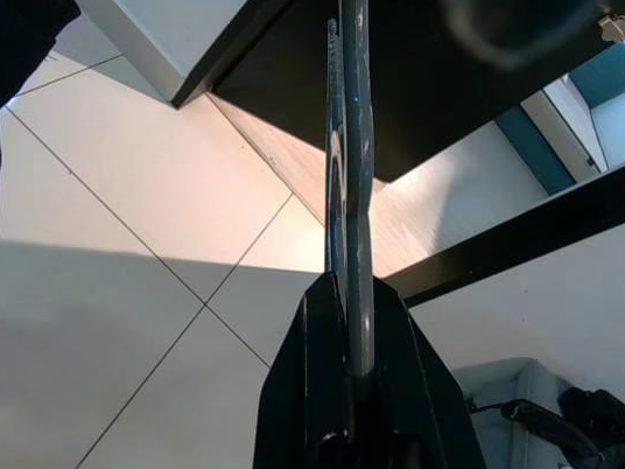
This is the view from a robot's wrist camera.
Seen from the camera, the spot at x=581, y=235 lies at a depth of 0.957 metres.
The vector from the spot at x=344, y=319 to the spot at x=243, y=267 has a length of 1.012 metres.
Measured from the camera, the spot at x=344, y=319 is 0.081 metres away.
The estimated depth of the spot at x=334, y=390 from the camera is 0.069 metres.
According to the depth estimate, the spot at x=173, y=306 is 0.928 metres from the camera.
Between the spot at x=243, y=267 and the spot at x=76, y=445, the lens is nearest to the spot at x=76, y=445.
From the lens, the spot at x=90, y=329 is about 0.824 metres away.
